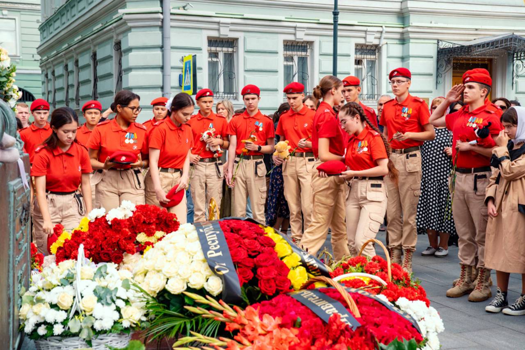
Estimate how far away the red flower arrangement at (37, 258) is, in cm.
410.5
